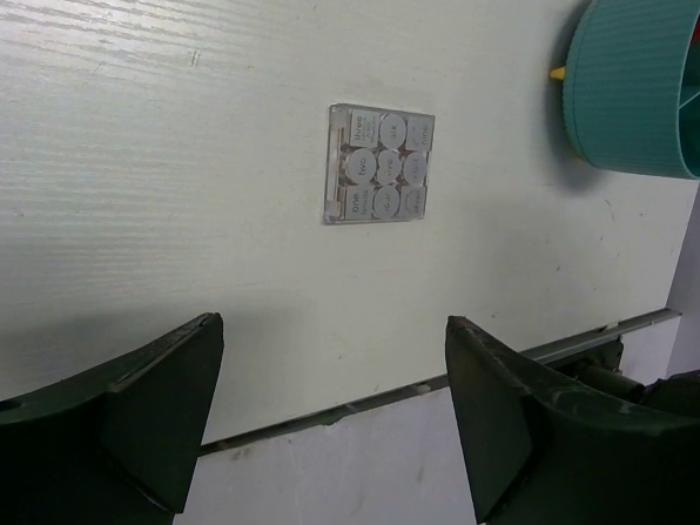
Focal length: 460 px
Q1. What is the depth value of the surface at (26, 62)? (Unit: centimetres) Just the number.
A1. 17.4

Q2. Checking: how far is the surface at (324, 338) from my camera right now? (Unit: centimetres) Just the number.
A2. 29.0

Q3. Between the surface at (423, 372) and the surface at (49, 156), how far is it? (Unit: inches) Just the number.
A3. 11.0

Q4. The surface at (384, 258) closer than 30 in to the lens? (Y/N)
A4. Y.

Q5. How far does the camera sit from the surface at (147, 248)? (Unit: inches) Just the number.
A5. 8.5

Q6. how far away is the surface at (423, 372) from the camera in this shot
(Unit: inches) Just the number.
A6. 14.0

